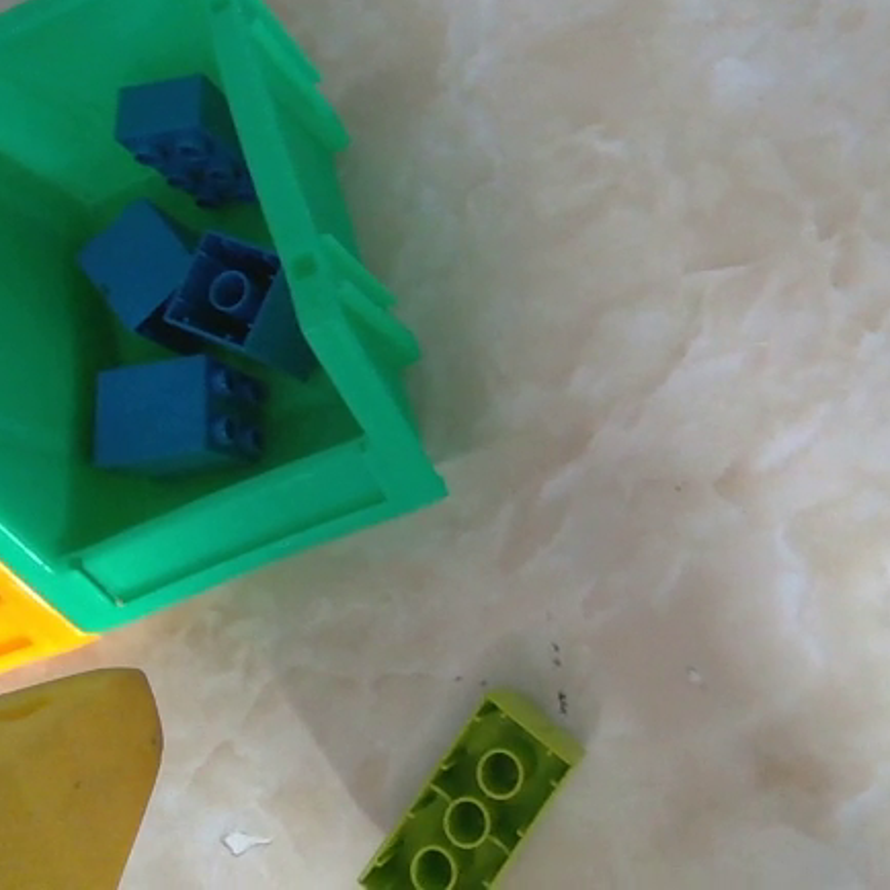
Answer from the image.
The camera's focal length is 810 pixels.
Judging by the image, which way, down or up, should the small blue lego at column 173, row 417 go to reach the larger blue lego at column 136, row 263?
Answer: up
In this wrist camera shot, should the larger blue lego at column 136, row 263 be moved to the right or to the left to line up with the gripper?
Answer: right
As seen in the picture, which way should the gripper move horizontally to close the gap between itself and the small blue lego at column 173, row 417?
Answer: left
